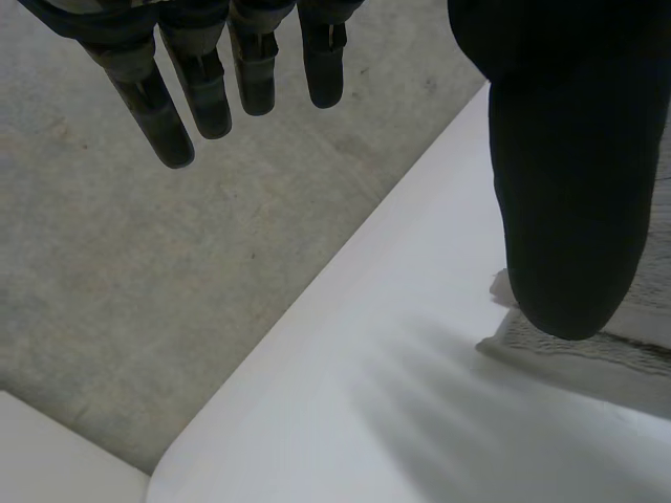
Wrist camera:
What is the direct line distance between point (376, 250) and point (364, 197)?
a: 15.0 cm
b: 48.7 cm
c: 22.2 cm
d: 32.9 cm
a

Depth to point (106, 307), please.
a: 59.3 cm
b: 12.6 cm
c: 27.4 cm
a

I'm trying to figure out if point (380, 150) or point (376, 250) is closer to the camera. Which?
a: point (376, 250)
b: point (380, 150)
a

